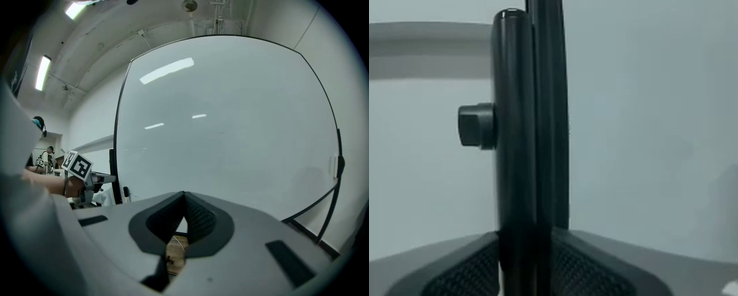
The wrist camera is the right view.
[INFO] viewer distance to the spot at (456, 191): 72.8 cm
[INFO] shallower of the spot at (514, 121) and the spot at (373, 161): the spot at (514, 121)
[INFO] measured depth of the spot at (422, 158): 66.1 cm
[INFO] the spot at (534, 264) camera range: 10.1 cm
[INFO] depth reading for the spot at (412, 20): 51.6 cm
[INFO] viewer distance to the spot at (541, 199): 10.3 cm
